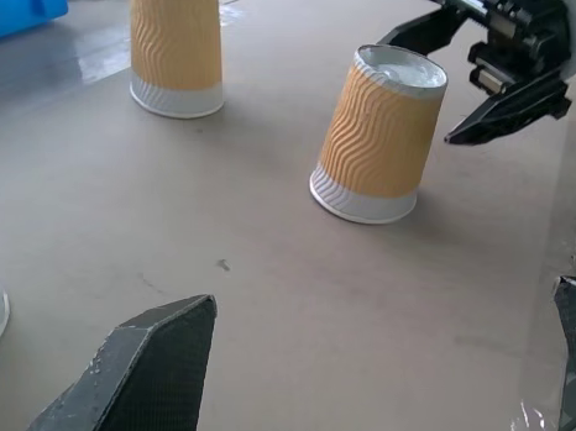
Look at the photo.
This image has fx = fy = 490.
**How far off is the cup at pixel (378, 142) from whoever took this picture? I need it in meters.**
The cup at pixel (378, 142) sits about 0.266 meters away.

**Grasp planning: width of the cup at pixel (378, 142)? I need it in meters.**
That'd be about 0.057 meters.

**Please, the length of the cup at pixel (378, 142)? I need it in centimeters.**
Approximately 9.9 centimeters.

